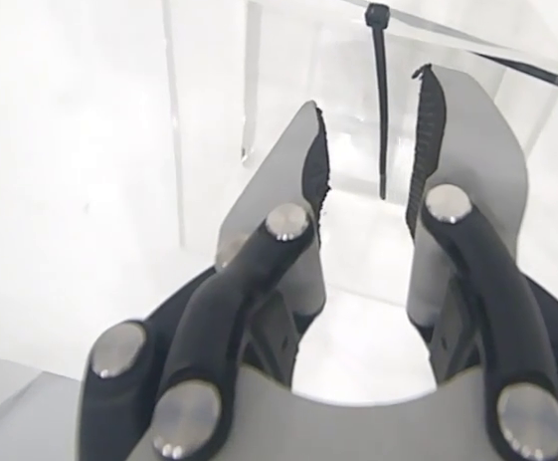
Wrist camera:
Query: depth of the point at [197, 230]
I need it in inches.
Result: about 9.4 in
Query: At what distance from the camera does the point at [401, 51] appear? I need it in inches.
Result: about 5.1 in
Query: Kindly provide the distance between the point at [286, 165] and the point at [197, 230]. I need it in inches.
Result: about 5.4 in
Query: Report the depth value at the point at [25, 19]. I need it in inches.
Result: about 6.9 in
